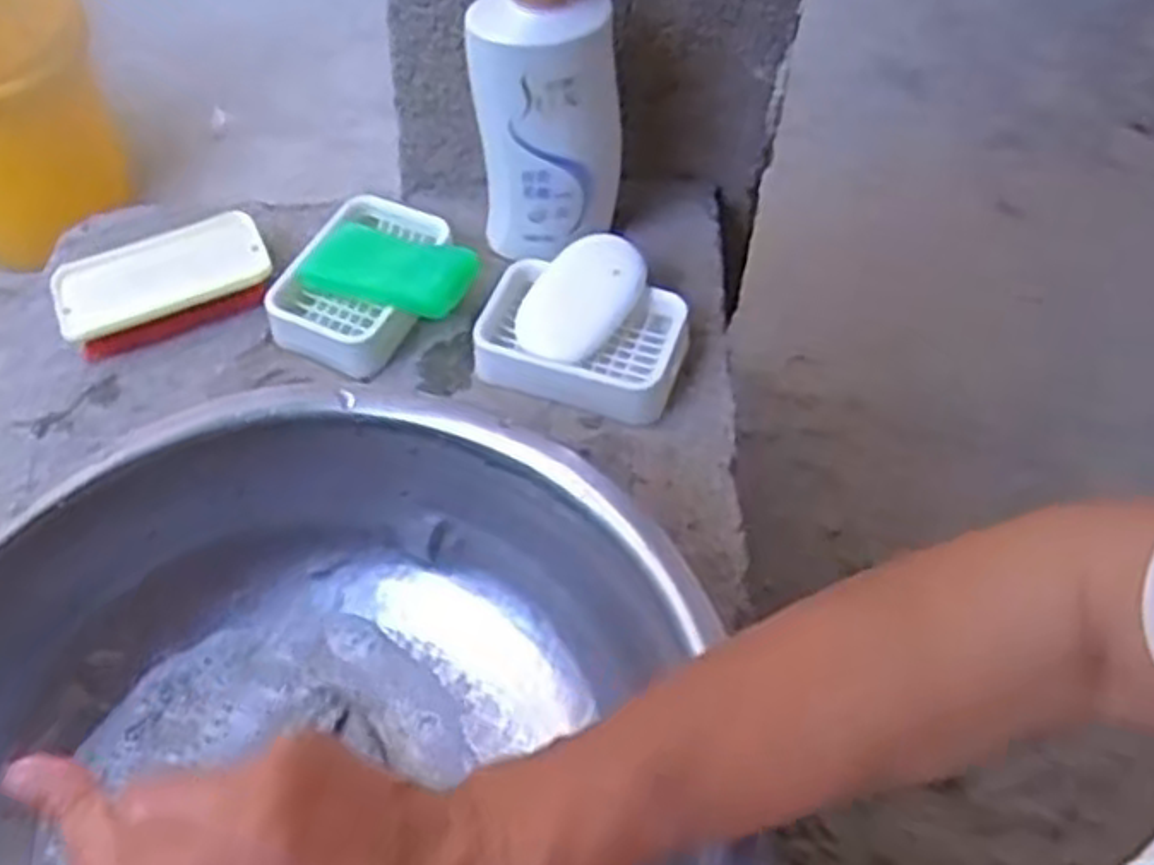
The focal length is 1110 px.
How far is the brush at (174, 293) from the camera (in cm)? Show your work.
Edges: (57, 320), (269, 251)
Actual span across the view ≈ 14.1 cm
Span in the image = √((269 − 57)² + (320 − 251)²) = 223 px
Distance from the camera = focal length × actual span / span in the image = 1110 × 14.1 / 223 = 70.2 cm
